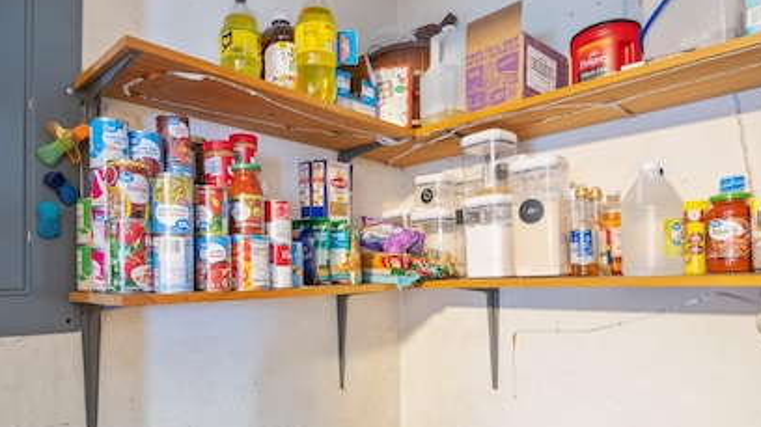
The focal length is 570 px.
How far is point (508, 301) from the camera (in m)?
1.576
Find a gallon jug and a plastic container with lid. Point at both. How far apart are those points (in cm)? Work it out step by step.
Gallon jug: at (651, 224), depth ≈ 122.5 cm
Plastic container with lid: at (539, 215), depth ≈ 131.0 cm
Difference in the image plane ≈ 21.2 cm
Depth difference = 131.0 - 122.5 = 8.5 cm
Straight-line distance = sqrt(difference in the image plane^2 + depth difference^2) = sqrt(21.2^2 + 8.5^2) = 22.8 cm
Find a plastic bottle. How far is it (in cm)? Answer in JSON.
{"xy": [316, 47], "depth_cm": 131.2}
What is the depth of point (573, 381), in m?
1.455
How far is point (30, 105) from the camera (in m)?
1.080
